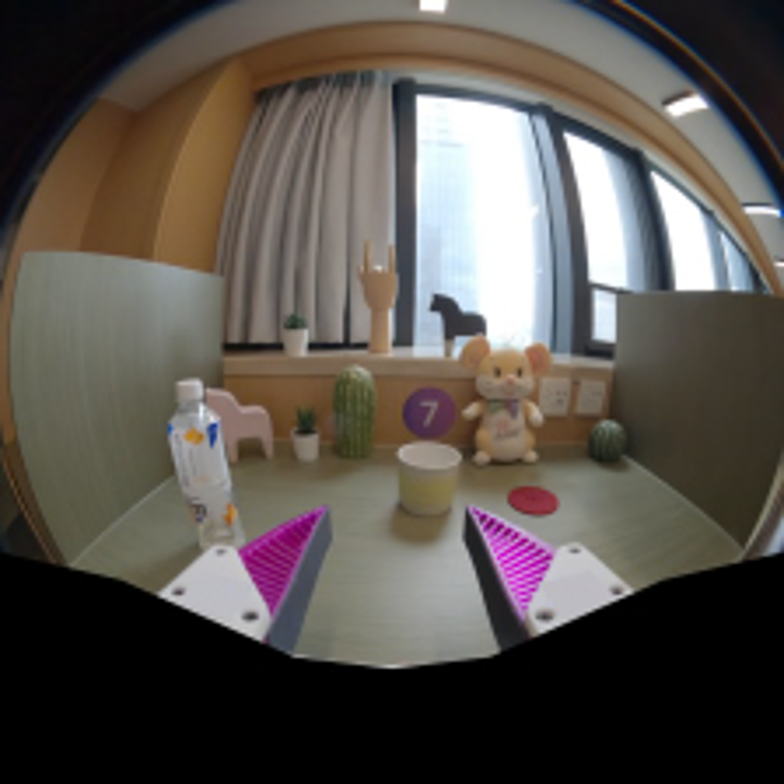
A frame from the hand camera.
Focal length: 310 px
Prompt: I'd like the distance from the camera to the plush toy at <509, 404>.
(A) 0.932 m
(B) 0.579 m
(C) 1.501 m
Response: B

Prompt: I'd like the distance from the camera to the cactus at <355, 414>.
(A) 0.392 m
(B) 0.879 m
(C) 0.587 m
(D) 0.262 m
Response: C

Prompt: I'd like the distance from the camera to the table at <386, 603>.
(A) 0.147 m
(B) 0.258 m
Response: B

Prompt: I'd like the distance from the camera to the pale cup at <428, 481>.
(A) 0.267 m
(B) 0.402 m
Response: B

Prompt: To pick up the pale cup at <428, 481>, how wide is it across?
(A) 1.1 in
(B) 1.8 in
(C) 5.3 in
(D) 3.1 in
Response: D

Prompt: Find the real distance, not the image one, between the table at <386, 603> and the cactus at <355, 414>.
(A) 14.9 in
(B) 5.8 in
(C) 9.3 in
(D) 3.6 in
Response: A

